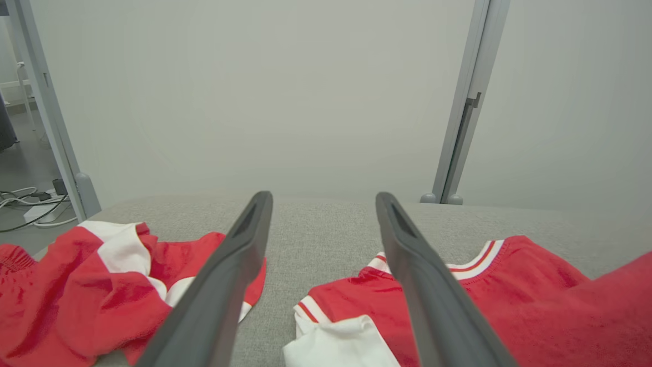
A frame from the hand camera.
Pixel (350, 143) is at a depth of 666 mm.
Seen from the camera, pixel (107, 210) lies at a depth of 405 mm.
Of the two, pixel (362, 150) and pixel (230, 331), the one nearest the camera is pixel (230, 331).
